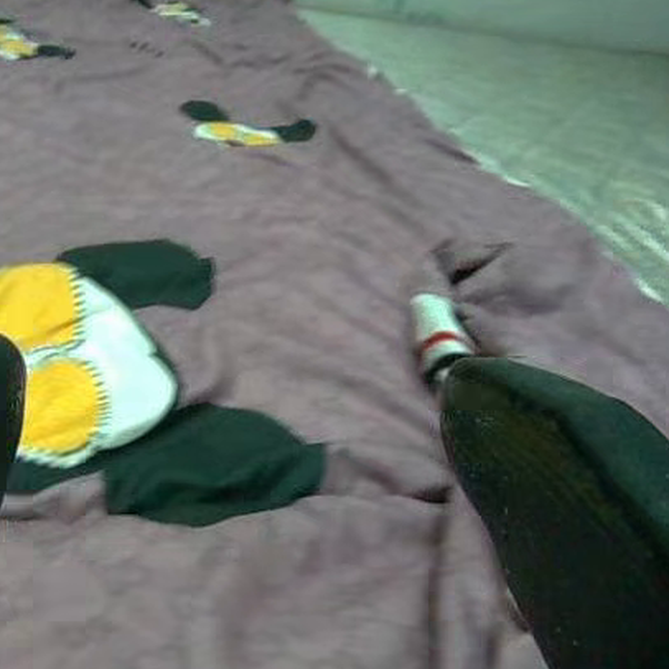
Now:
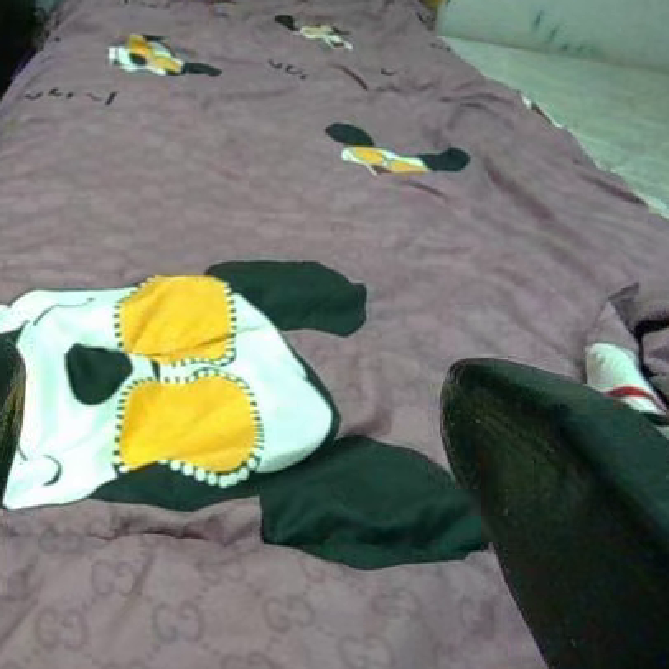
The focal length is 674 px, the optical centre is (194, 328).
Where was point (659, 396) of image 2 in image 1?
[470, 337]
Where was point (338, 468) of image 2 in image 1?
[181, 436]
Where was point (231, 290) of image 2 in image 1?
[79, 275]
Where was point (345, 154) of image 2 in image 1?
[198, 130]
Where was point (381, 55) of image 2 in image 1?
[236, 30]
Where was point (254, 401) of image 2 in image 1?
[100, 381]
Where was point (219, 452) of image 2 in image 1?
[65, 434]
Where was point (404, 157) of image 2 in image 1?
[257, 130]
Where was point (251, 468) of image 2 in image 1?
[95, 446]
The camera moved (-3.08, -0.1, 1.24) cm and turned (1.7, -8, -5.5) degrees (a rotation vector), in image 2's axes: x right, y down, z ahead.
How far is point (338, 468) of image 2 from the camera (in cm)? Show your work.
In image 1: (181, 436)
Lens distortion: small
With the camera's turn undone = (181, 436) rotated by (-1.7, 8, 5.5) degrees = (264, 460)
Disparity in x = 264 - 338 = -74 px
Pixels from centre = 264 - 194 = 70 px
Depth = (focal length * move right - pixels from centre * move ahead) / disparity = (674 * (-3.08) - 70 * 1.24) / (-74) = (-2075.92 - 86.8) / (-74) = -2162.72 / (-74) = 29.2 cm
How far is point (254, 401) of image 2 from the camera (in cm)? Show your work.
In image 1: (100, 381)
Lens distortion: small
With the camera's turn undone = (100, 381) rotated by (-1.7, 8, 5.5) degrees = (189, 396)
Disparity in x = 189 - 254 = -65 px
Pixels from centre = 189 - 194 = -5 px
Depth = (focal length * move right - pixels from centre * move ahead) / disparity = (674 * (-3.08) - (-5) * 1.24) / (-65) = (-2075.92 - (-6.2)) / (-65) = -2069.72 / (-65) = 31.8 cm
